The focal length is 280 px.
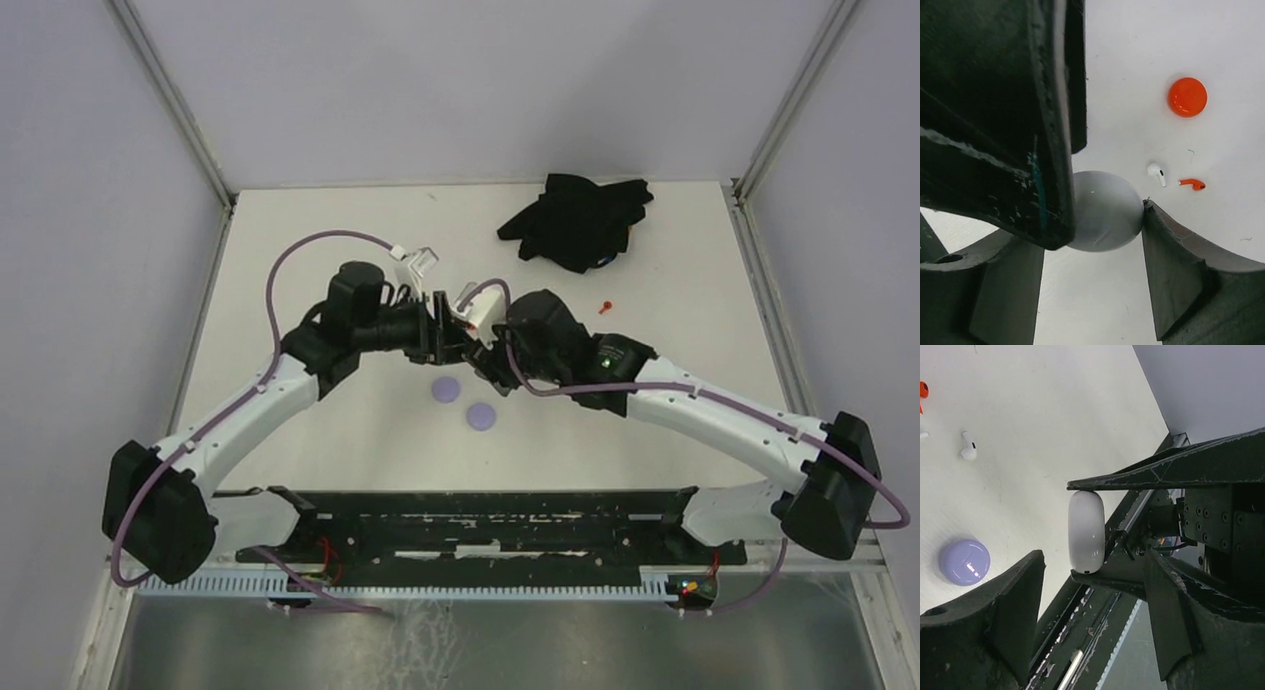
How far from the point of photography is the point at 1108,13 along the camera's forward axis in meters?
0.347

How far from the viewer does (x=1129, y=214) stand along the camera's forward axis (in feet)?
0.413

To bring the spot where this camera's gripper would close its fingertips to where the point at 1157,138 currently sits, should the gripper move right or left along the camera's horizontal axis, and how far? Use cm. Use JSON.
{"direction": "right", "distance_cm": 7.9}

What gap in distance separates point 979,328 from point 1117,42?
34.8 cm

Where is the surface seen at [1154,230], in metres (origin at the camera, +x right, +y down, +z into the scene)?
(0.026, 0.024, 0.115)

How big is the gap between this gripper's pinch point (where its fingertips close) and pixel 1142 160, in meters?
0.207

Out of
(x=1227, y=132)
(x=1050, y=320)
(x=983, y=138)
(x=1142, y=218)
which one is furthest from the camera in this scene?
(x=1227, y=132)

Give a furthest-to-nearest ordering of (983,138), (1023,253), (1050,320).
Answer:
1. (1050,320)
2. (1023,253)
3. (983,138)

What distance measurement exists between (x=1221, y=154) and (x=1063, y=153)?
0.341m

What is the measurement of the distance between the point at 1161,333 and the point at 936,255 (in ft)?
0.954

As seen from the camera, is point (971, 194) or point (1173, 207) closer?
point (971, 194)

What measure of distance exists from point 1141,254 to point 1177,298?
0.869 feet

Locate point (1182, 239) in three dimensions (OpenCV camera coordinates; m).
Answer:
(0.030, 0.022, 0.091)

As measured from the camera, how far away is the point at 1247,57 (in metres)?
0.370

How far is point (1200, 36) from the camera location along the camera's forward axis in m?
0.363

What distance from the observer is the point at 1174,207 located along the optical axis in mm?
347

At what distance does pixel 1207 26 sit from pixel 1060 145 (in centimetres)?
38.8

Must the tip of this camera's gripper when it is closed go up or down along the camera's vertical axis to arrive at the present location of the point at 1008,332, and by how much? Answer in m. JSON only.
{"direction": "down", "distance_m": 0.030}

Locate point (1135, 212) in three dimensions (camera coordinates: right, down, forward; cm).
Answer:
(2.0, 1.8, 12.8)

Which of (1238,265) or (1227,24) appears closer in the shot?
(1238,265)

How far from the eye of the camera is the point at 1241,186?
36.1 cm

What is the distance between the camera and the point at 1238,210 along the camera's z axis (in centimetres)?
35.8

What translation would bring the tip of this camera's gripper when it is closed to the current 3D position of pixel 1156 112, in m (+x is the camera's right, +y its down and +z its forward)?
(0.078, -0.092, 0.200)

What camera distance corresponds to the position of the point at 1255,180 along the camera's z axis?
1.193ft

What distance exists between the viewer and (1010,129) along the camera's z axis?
62 millimetres

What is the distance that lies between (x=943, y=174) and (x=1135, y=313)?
12.88 inches
